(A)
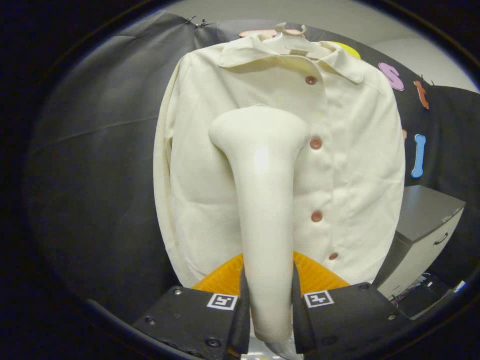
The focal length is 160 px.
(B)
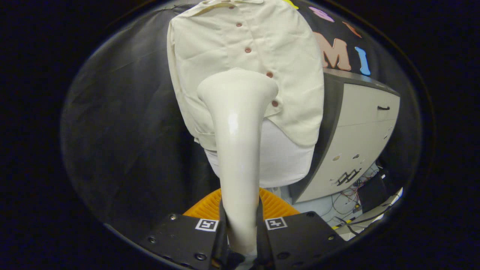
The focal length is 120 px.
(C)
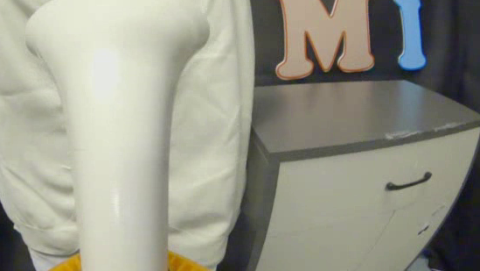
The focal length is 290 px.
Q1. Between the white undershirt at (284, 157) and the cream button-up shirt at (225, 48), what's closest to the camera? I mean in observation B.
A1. the cream button-up shirt

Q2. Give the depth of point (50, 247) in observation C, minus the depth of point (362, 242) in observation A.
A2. 17.9 cm

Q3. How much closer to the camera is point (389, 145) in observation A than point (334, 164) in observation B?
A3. 23.4 cm

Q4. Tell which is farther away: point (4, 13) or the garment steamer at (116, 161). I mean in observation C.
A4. point (4, 13)

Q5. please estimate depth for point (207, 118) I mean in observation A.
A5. 18.7 cm

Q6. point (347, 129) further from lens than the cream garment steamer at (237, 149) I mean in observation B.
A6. yes

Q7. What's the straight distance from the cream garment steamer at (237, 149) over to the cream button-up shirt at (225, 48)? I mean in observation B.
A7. 26.2 cm

